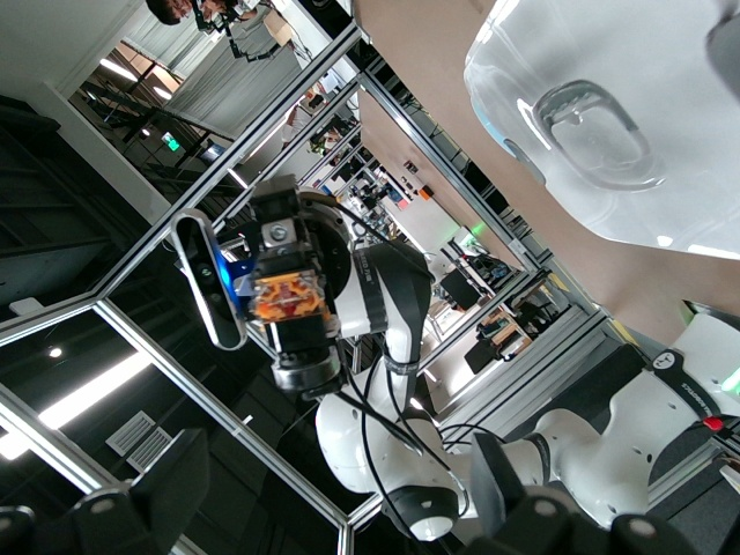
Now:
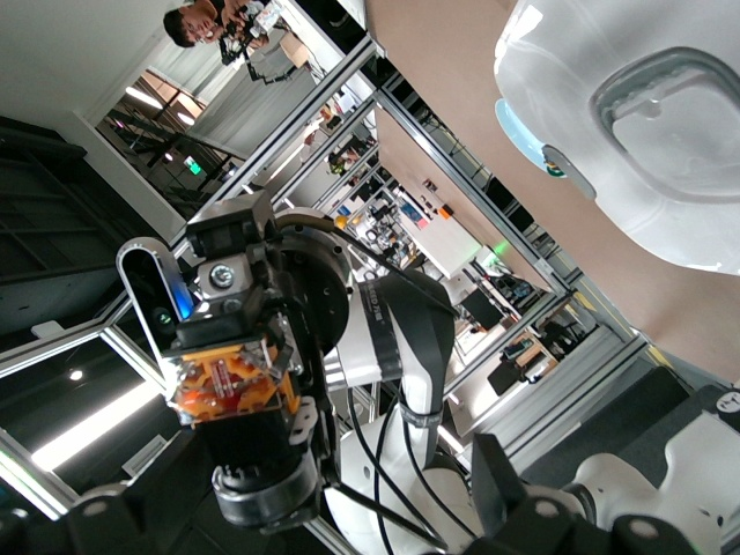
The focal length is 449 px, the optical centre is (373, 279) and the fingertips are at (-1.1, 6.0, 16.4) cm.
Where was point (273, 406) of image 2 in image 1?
[317, 312]
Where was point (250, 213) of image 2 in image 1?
[293, 191]
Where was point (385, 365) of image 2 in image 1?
[374, 319]
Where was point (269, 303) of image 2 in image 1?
[308, 251]
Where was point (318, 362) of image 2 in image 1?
[332, 301]
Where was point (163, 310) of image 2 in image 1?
[205, 265]
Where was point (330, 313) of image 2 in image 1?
[337, 268]
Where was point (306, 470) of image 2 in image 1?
[332, 361]
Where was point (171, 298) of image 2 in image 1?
[212, 256]
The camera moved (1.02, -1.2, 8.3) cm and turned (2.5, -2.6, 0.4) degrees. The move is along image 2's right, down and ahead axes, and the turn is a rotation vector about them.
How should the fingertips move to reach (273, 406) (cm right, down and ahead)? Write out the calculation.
Match in image 1: (317, 312)
Lens distortion: small
With the camera's turn undone = (317, 312) rotated by (-2.5, 2.6, -0.4) degrees = (338, 332)
Shift in y = 332 - 406 = -74 px
Pixels from centre = 332 - 279 = 53 px
Depth = (focal length * move down - pixels from centre * move ahead) / shift = (449 * (-1.2) - 53 * 8.3) / (-74) = (-538.8 - 439.9) / (-74) = -978.7 / (-74) = 13.2 cm
Right of the camera = (x - centre x) * depth / focal length = (273 - 373) * 13.2 / 449 = -2.9 cm
Down from the camera = (y - centre y) * depth / focal length = (406 - 279) * 13.2 / 449 = 3.7 cm
Offset = (right, down, depth) - fingertips = (-2.9, 3.7, 13.2) - (-1.1, 6.0, 16.4) = (-1.8, -2.3, -3.2) cm
Between the fingers? no
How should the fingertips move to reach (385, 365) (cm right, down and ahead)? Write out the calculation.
Match in image 1: (374, 319)
Lens distortion: small
With the camera's turn undone = (374, 319) rotated by (-2.5, 2.6, -0.4) degrees = (395, 339)
Shift in y = 339 - 365 = -26 px
Pixels from centre = 339 - 279 = 60 px
Depth = (focal length * move down - pixels from centre * move ahead) / shift = (449 * (-1.2) - 60 * 8.3) / (-26) = (-538.8 - 498) / (-26) = -1036.8 / (-26) = 39.9 cm
Right of the camera = (x - centre x) * depth / focal length = (385 - 373) * 39.9 / 449 = 1.1 cm
Down from the camera = (y - centre y) * depth / focal length = (365 - 279) * 39.9 / 449 = 7.6 cm
Offset = (right, down, depth) - fingertips = (1.1, 7.6, 39.9) - (-1.1, 6.0, 16.4) = (2.2, 1.6, 23.5) cm
Between the fingers? no
